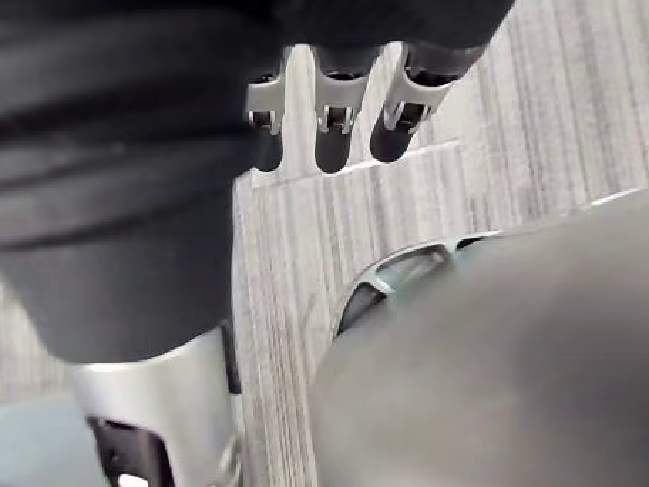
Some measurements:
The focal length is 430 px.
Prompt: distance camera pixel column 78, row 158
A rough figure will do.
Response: Somewhere near 43 mm.

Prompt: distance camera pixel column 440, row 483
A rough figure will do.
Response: Somewhere near 108 mm.

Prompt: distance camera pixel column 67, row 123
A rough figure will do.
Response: Somewhere near 42 mm.

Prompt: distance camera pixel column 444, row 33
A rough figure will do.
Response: Somewhere near 91 mm.

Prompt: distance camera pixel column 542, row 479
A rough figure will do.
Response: Somewhere near 98 mm.

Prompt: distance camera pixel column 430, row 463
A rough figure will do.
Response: Somewhere near 113 mm.

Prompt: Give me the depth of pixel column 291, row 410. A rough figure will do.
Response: 602 mm.

